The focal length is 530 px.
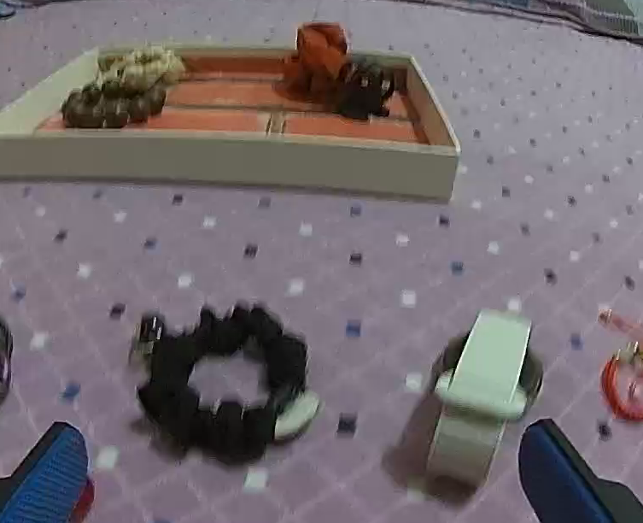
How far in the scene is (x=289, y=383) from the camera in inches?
7.32

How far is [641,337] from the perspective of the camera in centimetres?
23.1

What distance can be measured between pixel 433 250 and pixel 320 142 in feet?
0.303

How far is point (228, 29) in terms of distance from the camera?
2.279 feet

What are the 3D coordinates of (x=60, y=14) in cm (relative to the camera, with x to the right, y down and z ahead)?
(-50.7, -49.3, 86.6)

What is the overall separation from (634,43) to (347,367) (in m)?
1.297

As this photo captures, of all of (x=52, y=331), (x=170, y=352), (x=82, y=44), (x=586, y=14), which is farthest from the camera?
(x=586, y=14)

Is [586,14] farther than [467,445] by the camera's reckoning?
Yes

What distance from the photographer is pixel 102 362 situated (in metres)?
0.199

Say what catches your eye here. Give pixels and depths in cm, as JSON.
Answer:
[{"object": "soft black scrunchie", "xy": [225, 377], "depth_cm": 19.9}, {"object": "tray", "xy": [213, 159], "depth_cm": 31.3}]

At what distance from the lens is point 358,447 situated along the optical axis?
177 millimetres

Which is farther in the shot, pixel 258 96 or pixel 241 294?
pixel 258 96

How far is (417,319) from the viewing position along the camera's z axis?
23.4cm

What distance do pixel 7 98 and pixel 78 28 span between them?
0.348 metres

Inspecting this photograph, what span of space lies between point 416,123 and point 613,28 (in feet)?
3.272

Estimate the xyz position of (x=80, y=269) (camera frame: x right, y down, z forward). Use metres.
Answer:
(-0.120, 0.003, 0.245)

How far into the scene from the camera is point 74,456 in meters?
0.102

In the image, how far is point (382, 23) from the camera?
0.794 metres
